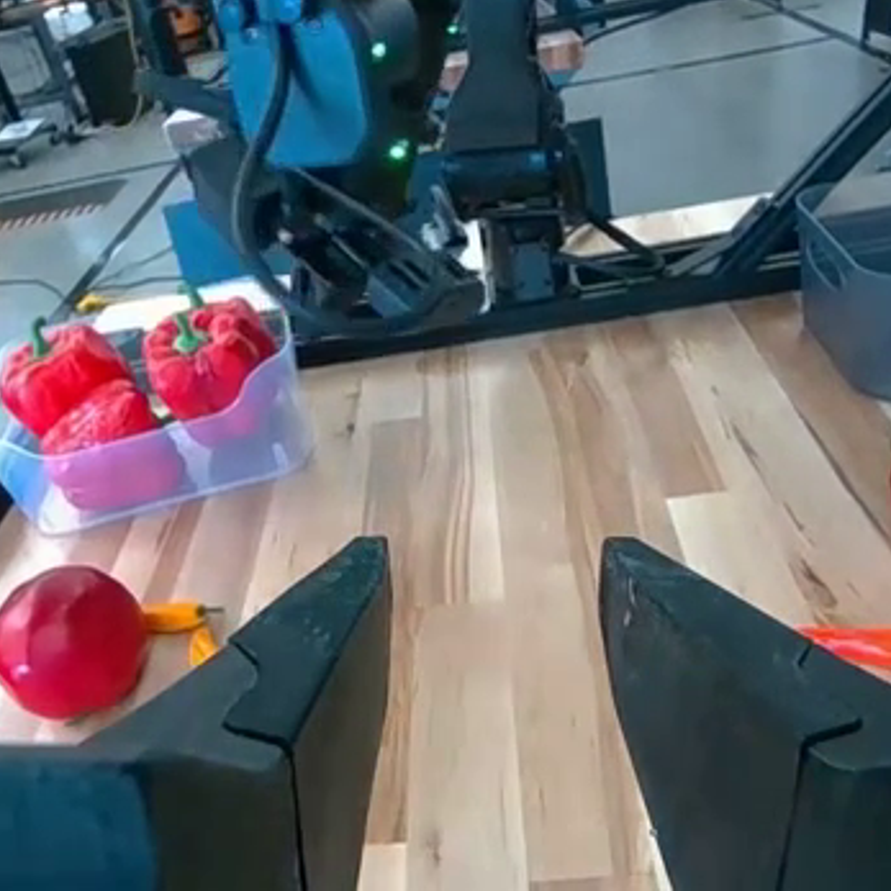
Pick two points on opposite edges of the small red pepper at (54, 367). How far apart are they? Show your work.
Actual span ~ 7.3 cm
Opposite edges: (2, 402), (101, 337)
Span in pixels = sqrt((101 - 2)**2 + (402 - 337)**2) = 118 px
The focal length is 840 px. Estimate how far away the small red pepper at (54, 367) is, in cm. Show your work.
Depth = focal length * actual span / span in pixels = 840 * 7.3 / 118 = 52.0 cm
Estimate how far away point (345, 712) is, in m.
0.073
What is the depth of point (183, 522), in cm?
49.9
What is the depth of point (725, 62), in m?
4.077
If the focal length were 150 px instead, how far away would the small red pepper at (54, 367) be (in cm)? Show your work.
Depth = focal length * actual span / span in pixels = 150 * 7.3 / 118 = 9.3 cm
